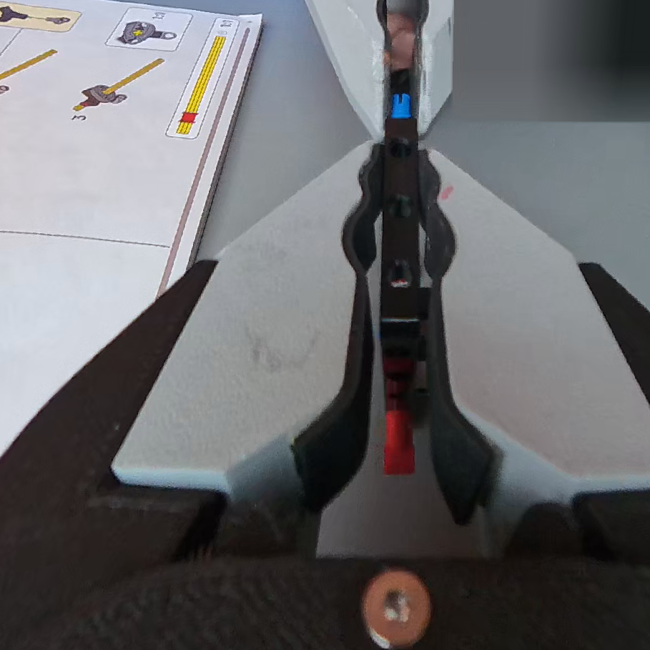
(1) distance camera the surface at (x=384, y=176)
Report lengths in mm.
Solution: It's 125 mm away.
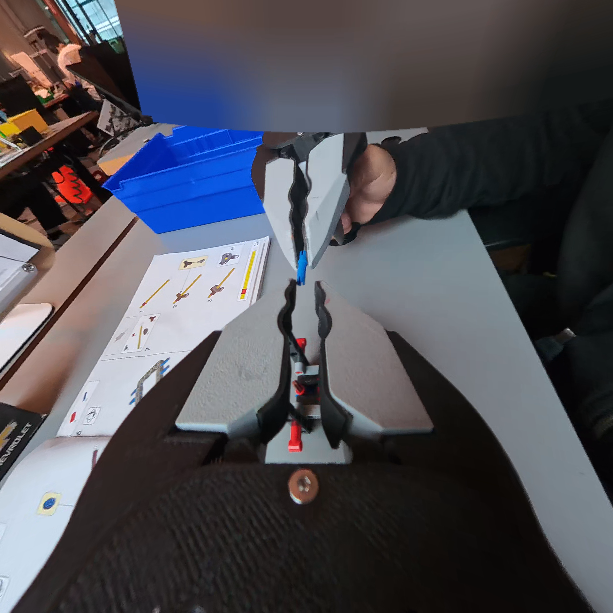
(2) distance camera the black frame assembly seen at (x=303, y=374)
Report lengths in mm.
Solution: It's 209 mm away.
